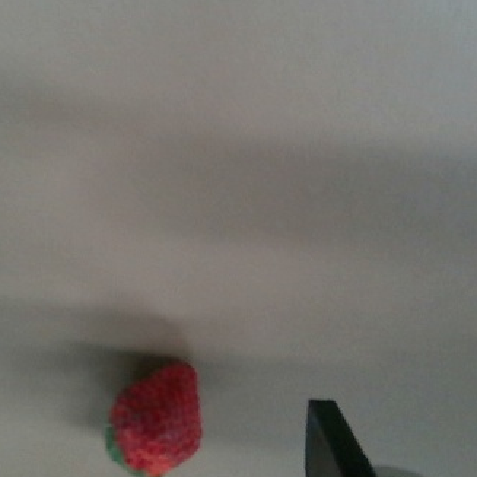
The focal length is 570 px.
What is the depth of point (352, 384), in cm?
21.1
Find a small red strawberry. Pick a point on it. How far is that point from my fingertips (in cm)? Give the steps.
Where the fingertips would meet: pixel (148, 412), depth ≈ 16.4 cm
Small red strawberry: pixel (155, 429), depth ≈ 18.9 cm
Ahead = object depth - fingertip depth = 18.9 - 16.4 = 2.5 cm
Right of the fingertips ≈ 0.0 cm
Down from the fingertips ≈ 1.5 cm
Straight-line distance = sqrt(ahead^2 + right^2 + down^2) = sqrt(2.5^2 + 0.0^2 + 1.5^2) = 2.9 cm
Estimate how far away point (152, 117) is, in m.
0.178
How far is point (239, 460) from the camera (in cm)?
22.2
